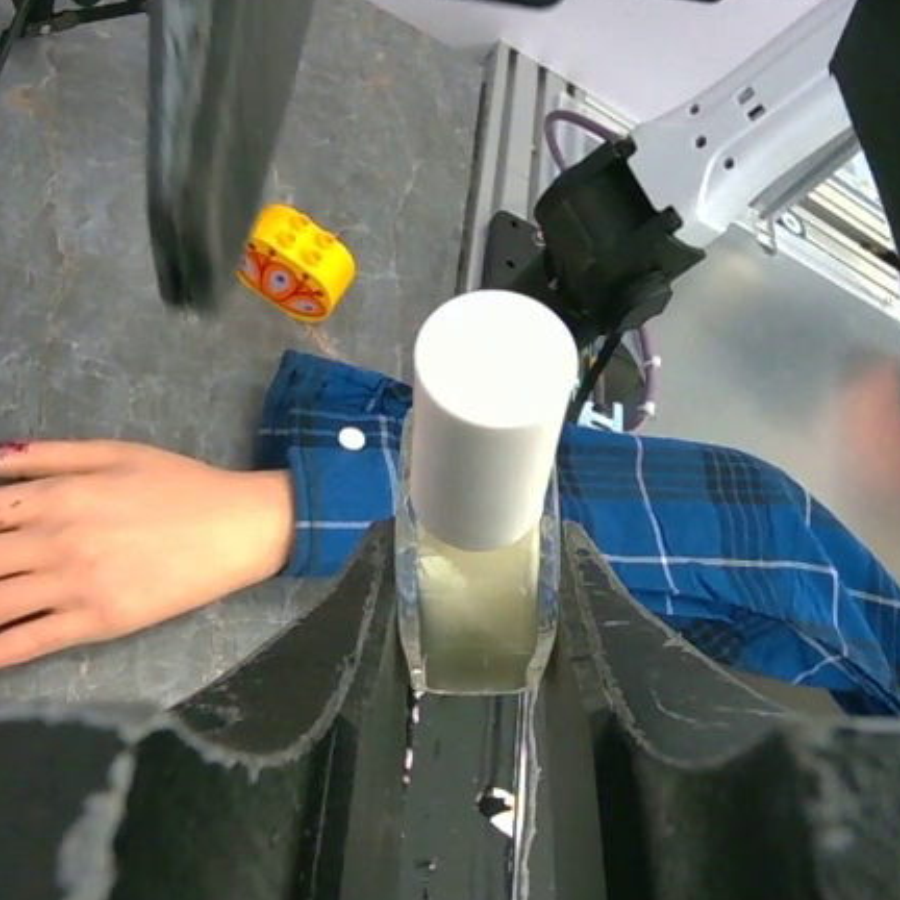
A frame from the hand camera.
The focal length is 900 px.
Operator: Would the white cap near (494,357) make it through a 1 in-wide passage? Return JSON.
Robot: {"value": true}
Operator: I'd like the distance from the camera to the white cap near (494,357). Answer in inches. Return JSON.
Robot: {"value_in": 3.3}
